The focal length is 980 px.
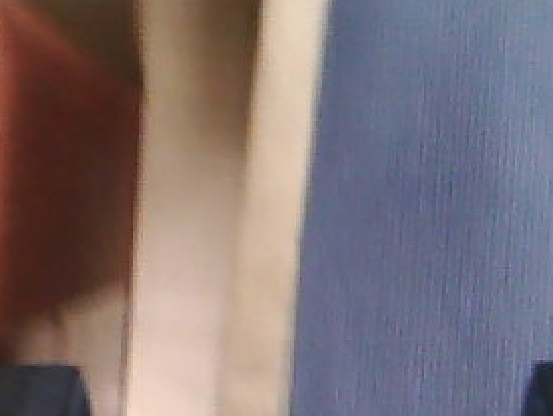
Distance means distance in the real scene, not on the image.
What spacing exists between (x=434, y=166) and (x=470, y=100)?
0.079ft

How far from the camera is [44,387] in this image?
0.105 metres

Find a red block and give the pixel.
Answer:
[50, 178]

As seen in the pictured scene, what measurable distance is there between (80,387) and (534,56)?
23.3cm

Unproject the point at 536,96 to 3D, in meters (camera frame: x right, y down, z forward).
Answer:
(0.082, -0.035, 0.306)

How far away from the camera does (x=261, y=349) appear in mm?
110

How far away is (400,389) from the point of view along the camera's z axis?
302mm

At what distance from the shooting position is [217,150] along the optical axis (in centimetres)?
30.1

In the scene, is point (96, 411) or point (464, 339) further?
point (464, 339)

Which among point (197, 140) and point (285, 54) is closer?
point (285, 54)

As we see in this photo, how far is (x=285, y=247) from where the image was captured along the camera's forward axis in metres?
0.112

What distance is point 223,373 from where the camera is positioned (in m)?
0.110

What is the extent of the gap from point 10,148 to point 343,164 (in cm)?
16.0

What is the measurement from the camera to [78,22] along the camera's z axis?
302 mm

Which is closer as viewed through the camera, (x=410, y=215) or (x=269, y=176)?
(x=269, y=176)

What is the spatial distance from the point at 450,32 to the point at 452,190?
0.050m

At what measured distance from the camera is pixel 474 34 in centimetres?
31.0

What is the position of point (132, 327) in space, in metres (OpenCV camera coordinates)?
(-0.043, 0.036, 0.297)
